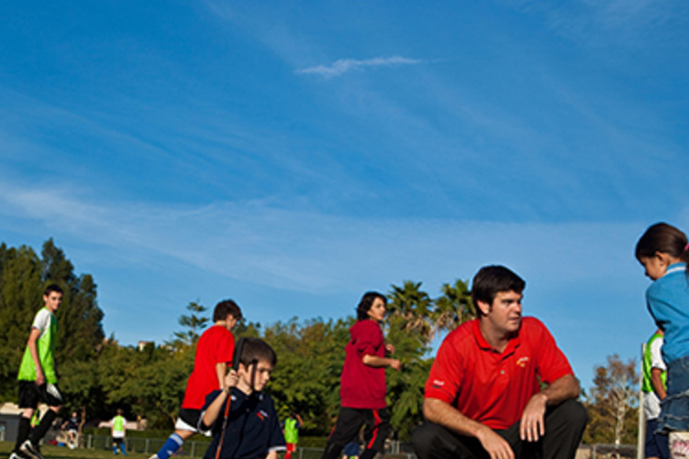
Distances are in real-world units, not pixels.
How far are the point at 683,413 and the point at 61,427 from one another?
47.1 m

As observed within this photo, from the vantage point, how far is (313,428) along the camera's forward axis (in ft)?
177

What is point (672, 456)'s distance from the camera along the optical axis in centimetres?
536

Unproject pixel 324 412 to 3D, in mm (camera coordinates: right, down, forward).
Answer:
(-1282, 11661, 53734)

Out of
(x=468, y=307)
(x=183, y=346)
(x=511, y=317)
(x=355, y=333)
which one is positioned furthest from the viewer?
(x=183, y=346)

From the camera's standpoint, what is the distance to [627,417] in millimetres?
66801

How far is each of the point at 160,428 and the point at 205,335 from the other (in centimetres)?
5408

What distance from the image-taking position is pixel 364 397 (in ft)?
31.7

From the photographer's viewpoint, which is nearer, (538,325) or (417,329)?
(538,325)

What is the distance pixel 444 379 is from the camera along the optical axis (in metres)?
5.37

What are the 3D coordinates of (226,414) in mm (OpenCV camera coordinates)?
(-825, 1293, 5892)

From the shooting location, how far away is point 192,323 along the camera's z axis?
227 ft

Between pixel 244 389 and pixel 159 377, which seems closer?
pixel 244 389

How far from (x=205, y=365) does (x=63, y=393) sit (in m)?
58.4

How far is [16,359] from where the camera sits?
2834 inches

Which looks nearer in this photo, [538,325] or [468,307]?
[538,325]

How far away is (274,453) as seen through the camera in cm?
612

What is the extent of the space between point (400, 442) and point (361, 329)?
32.5m

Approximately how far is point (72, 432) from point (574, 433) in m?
34.2

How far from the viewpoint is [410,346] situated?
3528cm

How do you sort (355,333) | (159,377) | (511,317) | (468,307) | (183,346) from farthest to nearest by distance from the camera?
(183,346) → (159,377) → (468,307) → (355,333) → (511,317)

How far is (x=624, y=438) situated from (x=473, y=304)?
217ft

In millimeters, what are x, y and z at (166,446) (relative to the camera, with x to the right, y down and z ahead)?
(-1761, 2154, 8349)
